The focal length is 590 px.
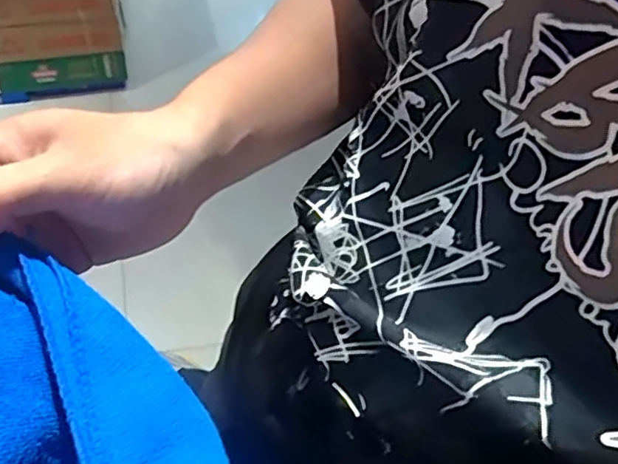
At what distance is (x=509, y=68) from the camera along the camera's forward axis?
0.24m

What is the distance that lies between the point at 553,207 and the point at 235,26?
2259 millimetres

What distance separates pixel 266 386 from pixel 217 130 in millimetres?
175

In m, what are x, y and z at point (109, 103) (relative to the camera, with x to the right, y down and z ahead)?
(-0.659, -0.423, 1.869)

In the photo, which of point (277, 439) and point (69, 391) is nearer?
point (69, 391)

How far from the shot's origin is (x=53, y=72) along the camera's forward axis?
1726 millimetres

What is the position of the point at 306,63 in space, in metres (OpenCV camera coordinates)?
(-0.004, -0.096, 0.346)

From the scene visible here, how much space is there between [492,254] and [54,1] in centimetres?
167.1

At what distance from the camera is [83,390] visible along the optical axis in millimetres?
201

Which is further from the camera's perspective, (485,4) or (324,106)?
(324,106)

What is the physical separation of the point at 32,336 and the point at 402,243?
17.3 centimetres

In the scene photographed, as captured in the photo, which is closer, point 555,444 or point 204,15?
point 555,444

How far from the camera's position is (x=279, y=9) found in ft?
1.23

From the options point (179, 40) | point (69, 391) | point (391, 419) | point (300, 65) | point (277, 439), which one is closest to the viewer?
point (69, 391)

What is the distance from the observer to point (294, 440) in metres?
0.37

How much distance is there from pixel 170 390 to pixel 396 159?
16.0 cm

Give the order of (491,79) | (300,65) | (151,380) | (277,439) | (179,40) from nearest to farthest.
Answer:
(151,380) → (491,79) → (300,65) → (277,439) → (179,40)

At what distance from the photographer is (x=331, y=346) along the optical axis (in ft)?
1.04

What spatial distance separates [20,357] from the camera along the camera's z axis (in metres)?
0.20

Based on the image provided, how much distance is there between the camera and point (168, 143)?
0.25 metres

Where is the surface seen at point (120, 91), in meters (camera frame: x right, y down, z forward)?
(-0.628, -0.467, 1.890)

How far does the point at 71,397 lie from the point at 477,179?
0.619ft

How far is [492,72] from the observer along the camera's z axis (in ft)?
0.80
